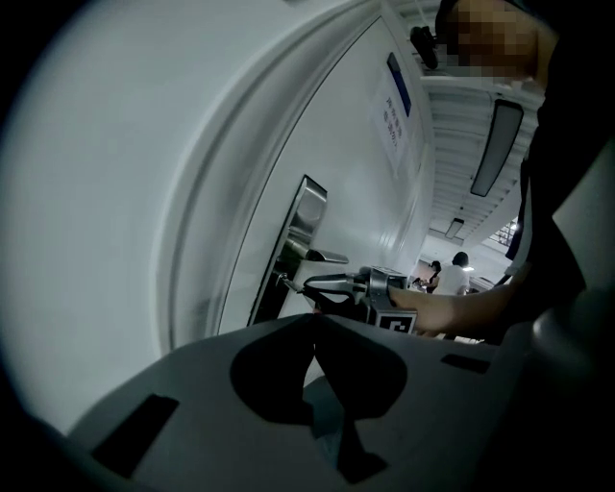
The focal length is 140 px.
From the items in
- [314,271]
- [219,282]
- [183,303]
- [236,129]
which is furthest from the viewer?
[314,271]

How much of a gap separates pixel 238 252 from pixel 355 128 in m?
0.369

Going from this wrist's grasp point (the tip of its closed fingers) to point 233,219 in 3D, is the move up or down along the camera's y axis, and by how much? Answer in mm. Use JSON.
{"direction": "up", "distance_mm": 88}

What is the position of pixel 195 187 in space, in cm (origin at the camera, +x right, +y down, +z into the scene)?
(-12.1, -6.0, 12.5)

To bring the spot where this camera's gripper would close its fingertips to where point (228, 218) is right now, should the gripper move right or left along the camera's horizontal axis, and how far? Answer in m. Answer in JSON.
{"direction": "left", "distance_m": 0.116}

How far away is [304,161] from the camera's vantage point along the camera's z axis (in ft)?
0.770

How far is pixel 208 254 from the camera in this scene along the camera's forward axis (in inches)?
6.55

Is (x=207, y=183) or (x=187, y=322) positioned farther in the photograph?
(x=187, y=322)

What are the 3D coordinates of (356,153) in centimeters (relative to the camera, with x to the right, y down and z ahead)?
(11.7, -22.9, 31.9)

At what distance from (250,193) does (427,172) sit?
5.166 feet

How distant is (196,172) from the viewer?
11.9cm

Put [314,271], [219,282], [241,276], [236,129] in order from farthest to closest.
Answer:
[314,271] → [241,276] → [219,282] → [236,129]

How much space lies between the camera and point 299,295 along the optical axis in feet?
1.161

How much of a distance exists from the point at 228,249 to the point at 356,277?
0.718 feet

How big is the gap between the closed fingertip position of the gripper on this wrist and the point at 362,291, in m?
0.149

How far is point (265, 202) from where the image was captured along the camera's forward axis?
21.6cm

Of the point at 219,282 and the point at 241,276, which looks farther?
the point at 241,276

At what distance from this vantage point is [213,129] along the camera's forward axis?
0.367 ft

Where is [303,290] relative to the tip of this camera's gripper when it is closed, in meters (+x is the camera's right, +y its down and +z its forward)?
(-0.020, 0.030, 0.146)

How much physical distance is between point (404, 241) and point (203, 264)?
1.222m

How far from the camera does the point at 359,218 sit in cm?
43.0

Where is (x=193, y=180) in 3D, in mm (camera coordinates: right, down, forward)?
(-121, -67, 120)

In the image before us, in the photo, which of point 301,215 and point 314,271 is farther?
point 314,271

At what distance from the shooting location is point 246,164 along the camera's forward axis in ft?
0.541

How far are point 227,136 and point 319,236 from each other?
0.256 metres

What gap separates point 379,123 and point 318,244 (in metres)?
0.411

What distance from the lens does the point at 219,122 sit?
0.112 meters
